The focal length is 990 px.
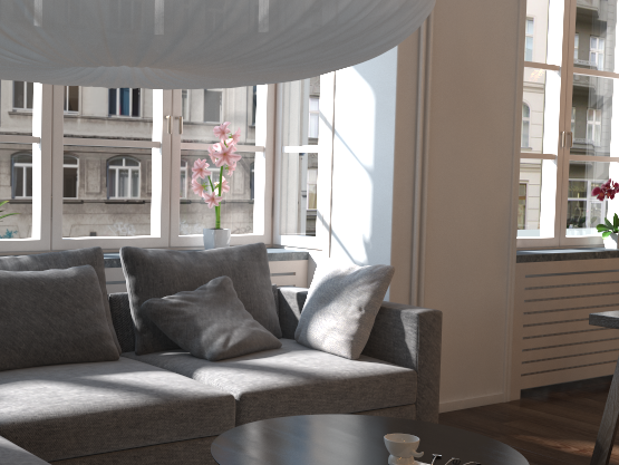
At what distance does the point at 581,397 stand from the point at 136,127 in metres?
49.2

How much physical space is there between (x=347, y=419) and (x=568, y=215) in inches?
1955

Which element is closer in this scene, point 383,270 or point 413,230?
point 383,270

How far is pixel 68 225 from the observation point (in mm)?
52558

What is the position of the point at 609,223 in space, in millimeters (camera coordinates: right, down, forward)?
(1877, -55, 6426)

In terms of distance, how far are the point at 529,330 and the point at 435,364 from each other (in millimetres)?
1478

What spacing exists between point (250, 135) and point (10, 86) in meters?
13.3

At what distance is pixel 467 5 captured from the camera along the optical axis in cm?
519

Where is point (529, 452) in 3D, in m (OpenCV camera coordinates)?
(0.98, 0.99, 4.55)

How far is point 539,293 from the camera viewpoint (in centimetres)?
570

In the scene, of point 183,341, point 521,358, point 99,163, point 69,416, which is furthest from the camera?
point 99,163

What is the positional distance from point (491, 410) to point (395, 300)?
34.6 inches

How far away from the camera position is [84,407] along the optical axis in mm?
3303

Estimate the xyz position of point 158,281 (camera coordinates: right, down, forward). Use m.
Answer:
(-0.68, 0.22, 4.41)

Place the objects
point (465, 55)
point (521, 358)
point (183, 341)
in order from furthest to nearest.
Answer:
1. point (521, 358)
2. point (465, 55)
3. point (183, 341)

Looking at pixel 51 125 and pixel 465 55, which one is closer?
pixel 51 125

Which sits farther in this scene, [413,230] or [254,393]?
[413,230]

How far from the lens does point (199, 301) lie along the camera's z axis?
436cm

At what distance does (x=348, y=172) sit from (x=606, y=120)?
162 feet

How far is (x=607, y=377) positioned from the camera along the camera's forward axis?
640cm

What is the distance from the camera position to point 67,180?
52.6m

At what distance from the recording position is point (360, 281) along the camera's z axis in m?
4.41

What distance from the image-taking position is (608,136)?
171 feet
